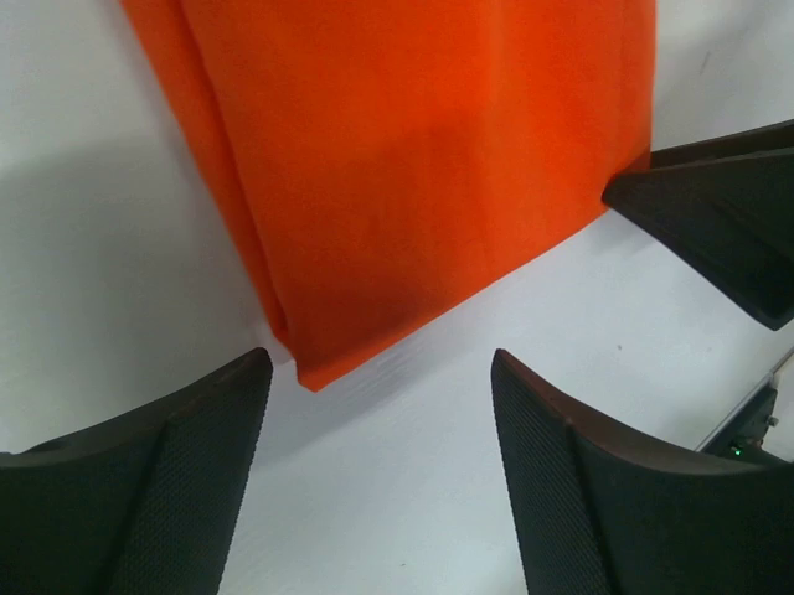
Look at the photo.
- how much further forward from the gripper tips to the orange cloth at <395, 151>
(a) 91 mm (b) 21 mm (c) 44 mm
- c
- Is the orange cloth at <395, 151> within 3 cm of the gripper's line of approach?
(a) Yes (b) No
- b
